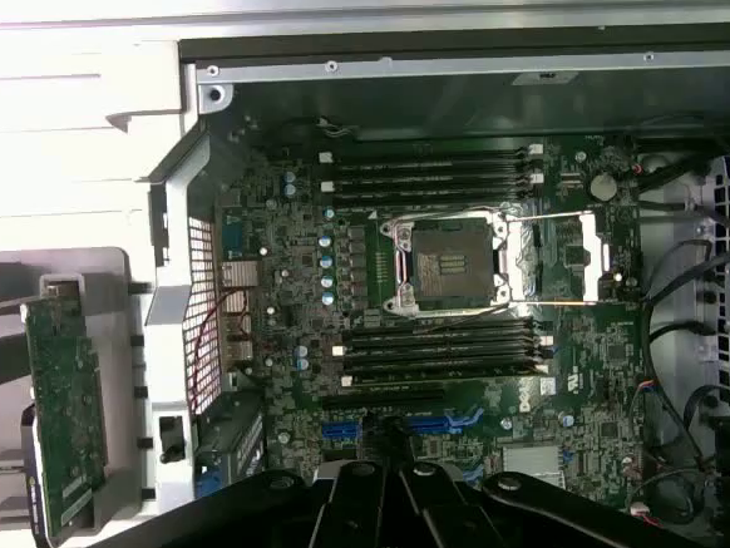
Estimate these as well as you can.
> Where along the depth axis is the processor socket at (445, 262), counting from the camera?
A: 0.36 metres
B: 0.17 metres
A: 0.36 metres
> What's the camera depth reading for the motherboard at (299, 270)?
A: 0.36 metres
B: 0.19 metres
A: 0.36 metres
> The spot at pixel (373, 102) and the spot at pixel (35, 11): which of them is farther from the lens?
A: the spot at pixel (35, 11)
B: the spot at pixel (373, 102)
A: the spot at pixel (35, 11)
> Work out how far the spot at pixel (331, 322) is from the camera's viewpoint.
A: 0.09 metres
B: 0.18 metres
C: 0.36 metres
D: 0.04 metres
C: 0.36 metres
